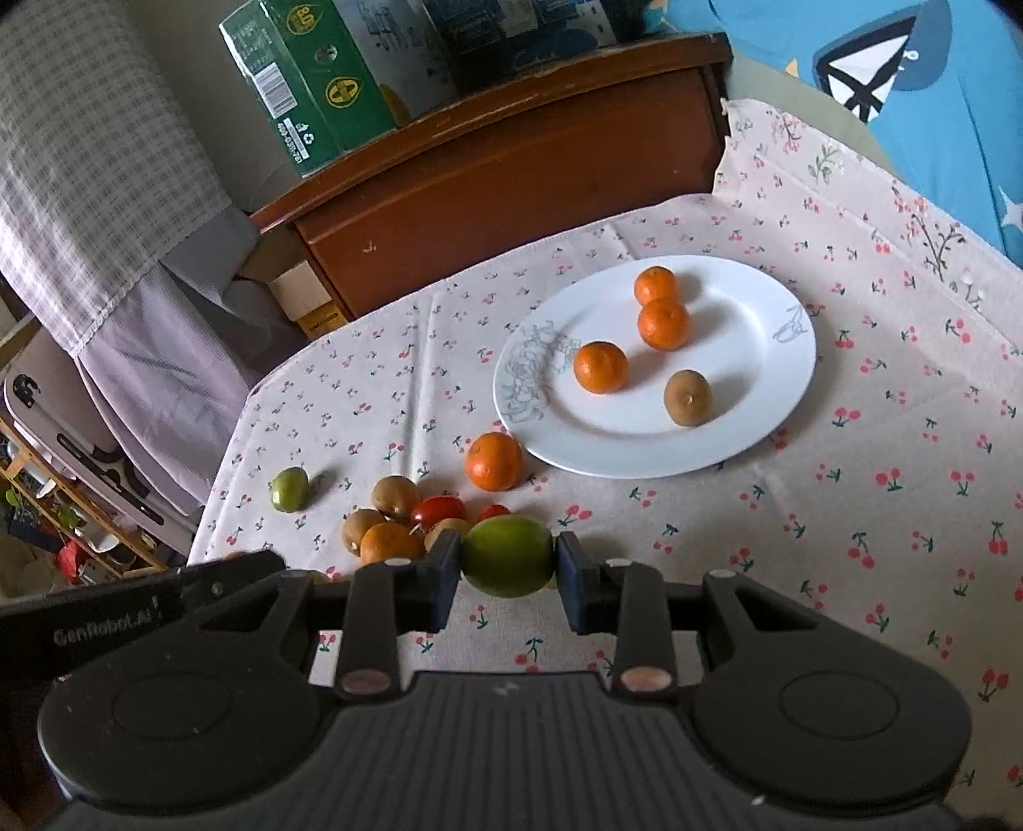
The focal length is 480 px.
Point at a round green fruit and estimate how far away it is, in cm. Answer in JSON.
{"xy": [506, 552], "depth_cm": 13.2}
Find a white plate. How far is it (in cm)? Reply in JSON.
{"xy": [754, 344], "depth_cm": 25.4}
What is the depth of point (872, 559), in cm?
15.0
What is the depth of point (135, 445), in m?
0.610
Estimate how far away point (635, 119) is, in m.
0.358
